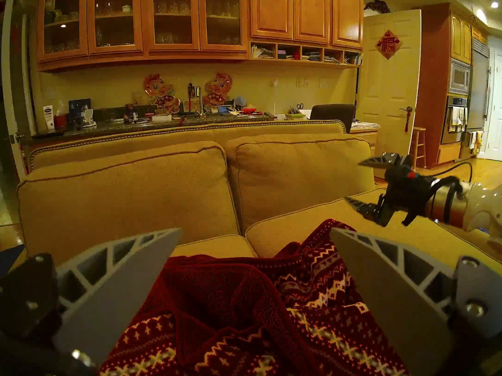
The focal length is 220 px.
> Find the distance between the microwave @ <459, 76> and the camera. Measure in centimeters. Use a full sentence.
From where the picture was taken, the microwave @ <459, 76> is about 270.9 cm away.
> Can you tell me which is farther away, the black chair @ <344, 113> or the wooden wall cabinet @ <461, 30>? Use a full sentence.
Comparing how far the black chair @ <344, 113> and the wooden wall cabinet @ <461, 30> are from the camera, the farther is the wooden wall cabinet.
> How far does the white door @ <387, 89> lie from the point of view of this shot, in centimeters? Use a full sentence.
The white door @ <387, 89> sits 248.4 cm from the camera.
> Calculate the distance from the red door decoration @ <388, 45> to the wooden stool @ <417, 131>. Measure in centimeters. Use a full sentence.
The red door decoration @ <388, 45> and the wooden stool @ <417, 131> sit about 124.8 cm from each other.
